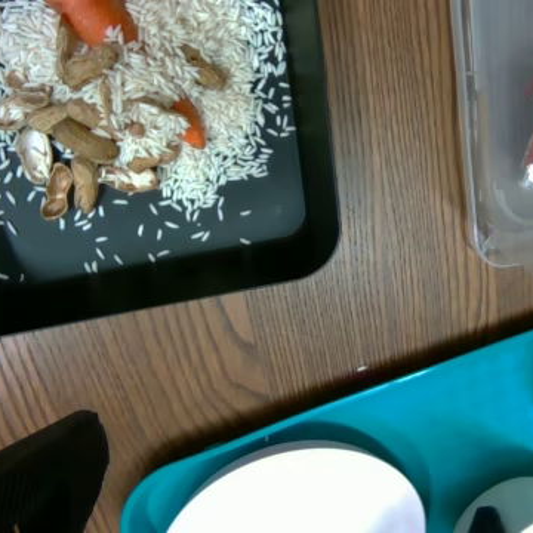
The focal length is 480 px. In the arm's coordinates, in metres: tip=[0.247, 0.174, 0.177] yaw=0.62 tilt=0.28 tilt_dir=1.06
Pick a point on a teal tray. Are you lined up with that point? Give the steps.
Teal tray: pixel (458, 422)
Going straight down, the gripper lands at: (250, 221)
Gap right in the picture ≈ 0.140 m
Gap up in the picture ≈ -0.155 m
Picture right, in the arm's axes = (cos(yaw), sin(yaw)) = (cos(0.62), sin(0.62)) = (0.814, 0.581)
Picture up, in the arm's axes = (-sin(yaw), cos(yaw)) = (-0.581, 0.814)
Move = gap right × picture right + gap up × picture up = 0.140 × (0.814, 0.581) + (-0.155) × (-0.581, 0.814) = (0.204, -0.045) m
New position = tip + move = (0.247, 0.174) + (0.204, -0.045) = (0.451, 0.129) m
Length of the move = √(0.204² + (-0.045)²) = 0.209 m
Lined up (within 0.02 m)? 0.209 ≥ 0.02, so no
